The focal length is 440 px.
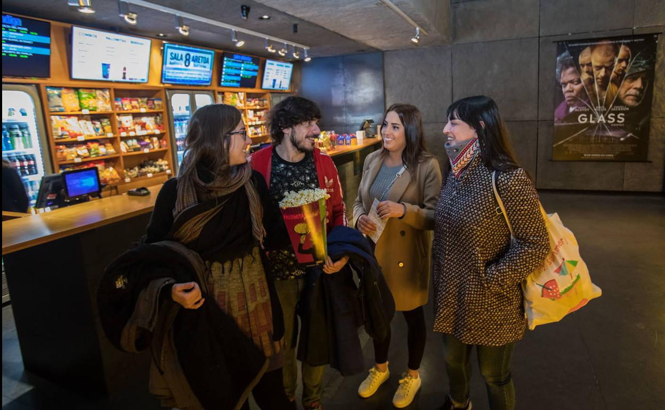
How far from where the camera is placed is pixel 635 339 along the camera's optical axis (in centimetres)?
300

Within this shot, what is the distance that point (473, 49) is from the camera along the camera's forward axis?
7.76 meters

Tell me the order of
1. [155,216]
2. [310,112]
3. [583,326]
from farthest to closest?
[583,326] > [310,112] > [155,216]

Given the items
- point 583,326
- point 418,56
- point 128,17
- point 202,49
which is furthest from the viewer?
point 418,56

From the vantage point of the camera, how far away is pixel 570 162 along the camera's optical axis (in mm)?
7562

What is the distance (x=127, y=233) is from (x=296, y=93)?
769 centimetres

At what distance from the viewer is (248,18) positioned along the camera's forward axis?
5.64 meters

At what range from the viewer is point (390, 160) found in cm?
249

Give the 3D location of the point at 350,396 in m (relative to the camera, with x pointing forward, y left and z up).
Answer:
(2.52, -0.10, -1.11)

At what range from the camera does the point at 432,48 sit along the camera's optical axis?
811 centimetres

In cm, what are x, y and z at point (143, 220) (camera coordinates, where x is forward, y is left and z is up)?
(278, 120, -10)

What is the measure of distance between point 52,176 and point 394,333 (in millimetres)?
3208

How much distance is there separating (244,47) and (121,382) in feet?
20.8

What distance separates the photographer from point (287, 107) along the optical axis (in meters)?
2.20

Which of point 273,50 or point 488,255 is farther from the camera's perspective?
point 273,50

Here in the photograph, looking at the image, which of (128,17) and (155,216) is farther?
(128,17)

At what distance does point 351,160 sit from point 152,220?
4.75 m

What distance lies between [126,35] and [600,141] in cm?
744

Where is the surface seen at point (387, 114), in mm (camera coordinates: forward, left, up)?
(2447, -309, 509)

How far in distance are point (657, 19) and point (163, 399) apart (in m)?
8.23

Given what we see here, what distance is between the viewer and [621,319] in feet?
10.8

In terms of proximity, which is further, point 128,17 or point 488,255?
point 128,17

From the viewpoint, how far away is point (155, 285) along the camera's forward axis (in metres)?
1.54
